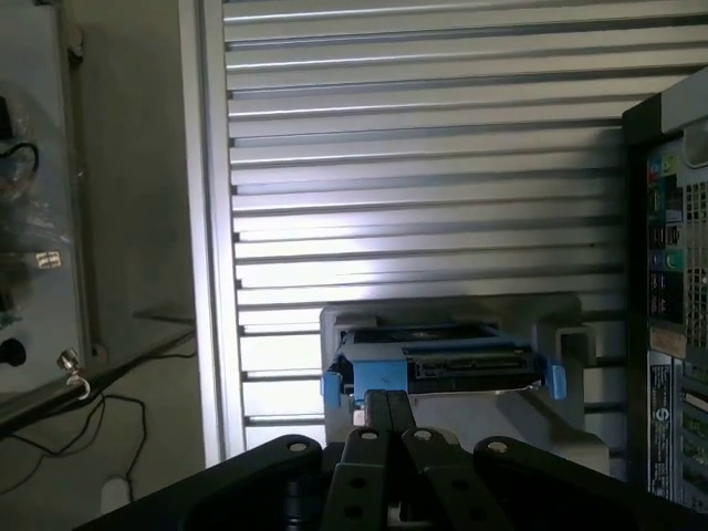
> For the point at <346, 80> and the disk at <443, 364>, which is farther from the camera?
The point at <346, 80>.
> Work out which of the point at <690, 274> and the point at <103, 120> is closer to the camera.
The point at <690, 274>.
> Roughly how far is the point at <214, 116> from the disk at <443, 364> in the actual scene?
28.2 centimeters.
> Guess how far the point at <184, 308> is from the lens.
120.1 centimeters.
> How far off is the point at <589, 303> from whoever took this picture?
36.0 centimeters.
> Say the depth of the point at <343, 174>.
36.3 centimeters.
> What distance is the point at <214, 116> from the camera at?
36.4 centimeters.
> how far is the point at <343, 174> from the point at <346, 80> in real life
7.8 centimeters.
